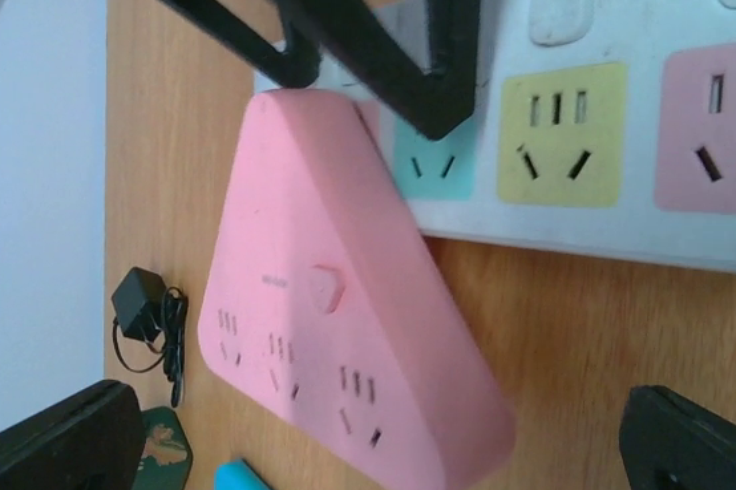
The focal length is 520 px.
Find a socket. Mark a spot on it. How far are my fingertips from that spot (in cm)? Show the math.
Where the fingertips would meet: pixel (383, 411), depth ≈ 9.5 cm
Socket: pixel (565, 114), depth ≈ 12.9 cm
Forward = object depth - fingertip depth = 12.9 - 9.5 = 3.4 cm
Right of the fingertips ≈ 4.6 cm
Down from the fingertips ≈ -6.2 cm
Distance = √(forward² + right² + down²) = √(3.4² + 4.6² + (-6.2)²) = 8.4 cm
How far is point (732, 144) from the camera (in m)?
0.10
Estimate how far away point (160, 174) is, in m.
0.42
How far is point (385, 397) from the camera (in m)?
0.14
